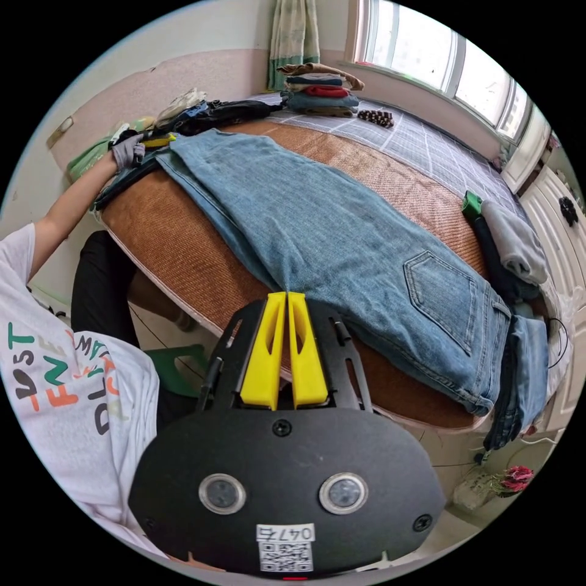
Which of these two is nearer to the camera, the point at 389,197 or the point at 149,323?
the point at 389,197

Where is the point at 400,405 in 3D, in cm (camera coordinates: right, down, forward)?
(22.5, 22.4, 29.0)

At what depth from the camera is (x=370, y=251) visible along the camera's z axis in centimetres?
35.4

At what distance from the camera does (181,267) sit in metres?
0.358

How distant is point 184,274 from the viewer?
355 mm

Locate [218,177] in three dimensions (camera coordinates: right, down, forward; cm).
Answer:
(-23.7, -37.4, 41.9)

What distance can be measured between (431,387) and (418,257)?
0.312 meters

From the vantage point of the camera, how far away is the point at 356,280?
33.0 cm

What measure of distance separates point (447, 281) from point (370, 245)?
0.228 meters

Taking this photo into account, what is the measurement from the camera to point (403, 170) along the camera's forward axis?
55.6 cm

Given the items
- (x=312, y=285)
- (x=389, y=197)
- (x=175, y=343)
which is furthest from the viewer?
(x=175, y=343)

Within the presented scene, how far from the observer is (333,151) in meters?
0.558

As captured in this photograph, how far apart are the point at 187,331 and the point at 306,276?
1192 millimetres

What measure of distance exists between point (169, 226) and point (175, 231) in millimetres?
38

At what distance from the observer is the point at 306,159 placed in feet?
1.610

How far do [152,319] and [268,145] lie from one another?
149.8cm

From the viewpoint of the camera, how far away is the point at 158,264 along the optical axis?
0.364 meters

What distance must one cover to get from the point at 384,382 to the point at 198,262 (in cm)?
48.7

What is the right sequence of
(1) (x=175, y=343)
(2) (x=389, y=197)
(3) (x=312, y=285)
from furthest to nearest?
1. (1) (x=175, y=343)
2. (2) (x=389, y=197)
3. (3) (x=312, y=285)

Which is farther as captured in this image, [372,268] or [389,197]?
[389,197]

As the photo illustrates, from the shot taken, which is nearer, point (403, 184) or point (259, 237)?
point (259, 237)

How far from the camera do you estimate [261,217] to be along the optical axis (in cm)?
36.7

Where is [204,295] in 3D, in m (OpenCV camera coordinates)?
(-0.199, -0.010, 0.345)
